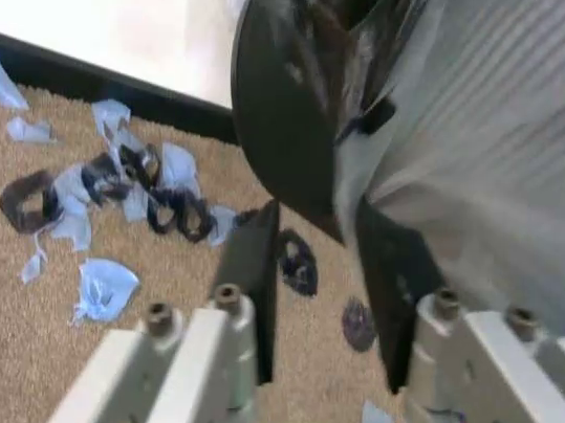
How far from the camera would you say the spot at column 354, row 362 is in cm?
Approx. 48 cm

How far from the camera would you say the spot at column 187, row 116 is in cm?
Approx. 49 cm

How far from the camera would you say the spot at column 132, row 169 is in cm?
Approx. 45 cm

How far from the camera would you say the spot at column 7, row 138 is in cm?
Approx. 40 cm

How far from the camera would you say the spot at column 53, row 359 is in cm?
Approx. 34 cm

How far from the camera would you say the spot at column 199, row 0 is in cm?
Approx. 39 cm

